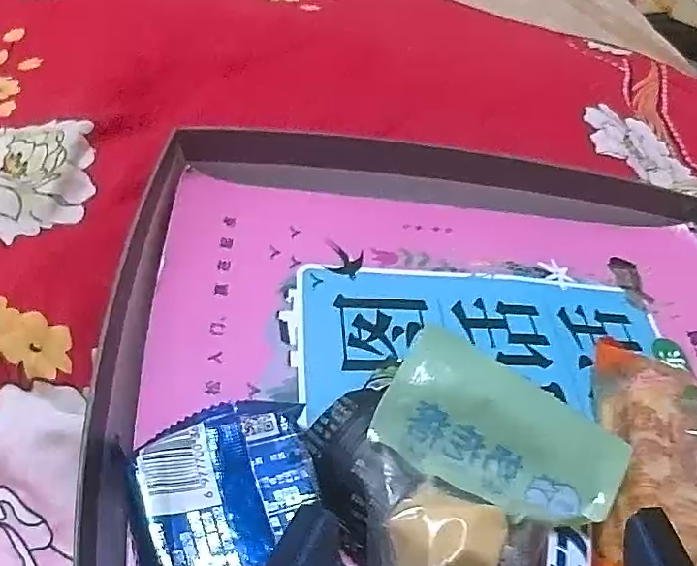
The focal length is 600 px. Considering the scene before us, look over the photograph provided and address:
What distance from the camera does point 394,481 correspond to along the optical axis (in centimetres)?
15.3

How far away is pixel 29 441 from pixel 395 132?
25.8 cm

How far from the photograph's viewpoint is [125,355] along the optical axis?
19.1 centimetres

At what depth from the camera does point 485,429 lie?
169 millimetres

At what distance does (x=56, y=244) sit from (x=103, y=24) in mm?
250

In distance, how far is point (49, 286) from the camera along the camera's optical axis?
20.5cm

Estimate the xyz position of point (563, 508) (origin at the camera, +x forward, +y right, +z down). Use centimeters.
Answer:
(16.0, 6.2, 6.7)

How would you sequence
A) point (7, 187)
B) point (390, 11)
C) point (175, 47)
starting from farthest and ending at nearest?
point (390, 11) → point (175, 47) → point (7, 187)

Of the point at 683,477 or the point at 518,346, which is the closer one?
the point at 683,477

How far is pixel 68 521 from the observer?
0.16m

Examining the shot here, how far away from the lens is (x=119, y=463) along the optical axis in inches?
6.68

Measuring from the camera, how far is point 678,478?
0.560 feet

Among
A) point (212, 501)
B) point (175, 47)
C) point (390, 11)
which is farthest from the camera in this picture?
point (390, 11)

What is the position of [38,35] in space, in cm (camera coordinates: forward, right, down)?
(36.8, -23.3, -18.2)

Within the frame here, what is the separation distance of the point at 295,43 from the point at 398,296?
0.25 m

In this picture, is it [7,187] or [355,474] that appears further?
[7,187]

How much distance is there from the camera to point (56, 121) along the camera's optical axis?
28.2cm

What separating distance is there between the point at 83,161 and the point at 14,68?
0.15 meters

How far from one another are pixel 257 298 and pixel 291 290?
0.01 metres

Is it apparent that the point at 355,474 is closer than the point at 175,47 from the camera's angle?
Yes

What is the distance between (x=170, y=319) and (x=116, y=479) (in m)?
0.07

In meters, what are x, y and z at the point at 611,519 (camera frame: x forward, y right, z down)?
(0.165, 0.081, 0.075)

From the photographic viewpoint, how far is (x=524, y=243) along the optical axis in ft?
0.93
